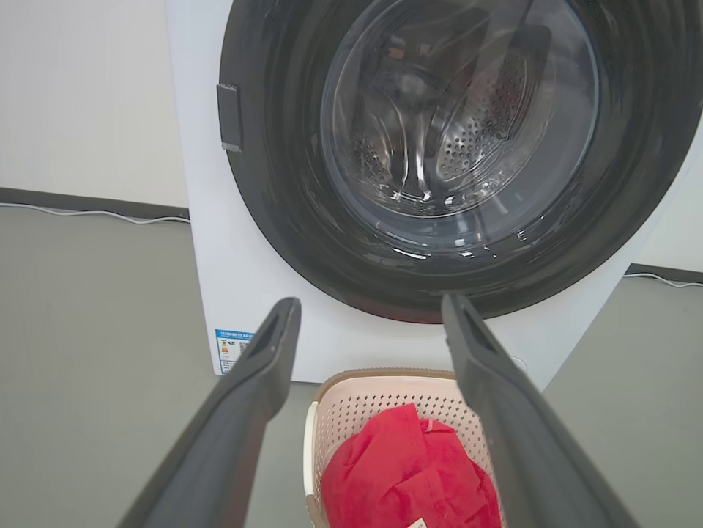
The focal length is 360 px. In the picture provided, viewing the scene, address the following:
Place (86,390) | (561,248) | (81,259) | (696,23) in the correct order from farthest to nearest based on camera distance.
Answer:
(81,259) → (86,390) → (561,248) → (696,23)

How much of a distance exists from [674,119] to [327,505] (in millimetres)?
609

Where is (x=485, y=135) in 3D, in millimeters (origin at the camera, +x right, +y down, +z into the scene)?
(165, -159, 424)

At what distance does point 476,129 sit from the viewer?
42.2 centimetres

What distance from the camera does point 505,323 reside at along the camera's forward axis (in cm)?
55.2

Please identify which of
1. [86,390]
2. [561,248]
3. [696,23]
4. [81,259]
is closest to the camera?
[696,23]

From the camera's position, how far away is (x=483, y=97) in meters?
0.40

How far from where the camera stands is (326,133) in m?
0.41

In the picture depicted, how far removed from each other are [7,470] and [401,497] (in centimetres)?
56.6

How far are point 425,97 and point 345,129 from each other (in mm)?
101

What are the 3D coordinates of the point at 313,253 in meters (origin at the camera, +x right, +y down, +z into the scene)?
(-0.049, -0.014, 0.458)

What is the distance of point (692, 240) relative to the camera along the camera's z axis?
3.090 feet

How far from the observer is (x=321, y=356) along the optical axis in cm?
61.9

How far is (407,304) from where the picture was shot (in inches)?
19.30

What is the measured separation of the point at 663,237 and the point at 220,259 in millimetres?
1162

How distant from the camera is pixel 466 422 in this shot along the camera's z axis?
0.57 m

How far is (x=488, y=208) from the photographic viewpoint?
0.47 metres

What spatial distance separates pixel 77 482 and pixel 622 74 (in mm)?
853

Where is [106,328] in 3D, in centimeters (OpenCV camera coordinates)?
(-49.6, 13.1, 75.1)

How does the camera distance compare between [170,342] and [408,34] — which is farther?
[170,342]

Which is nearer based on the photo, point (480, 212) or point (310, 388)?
point (480, 212)
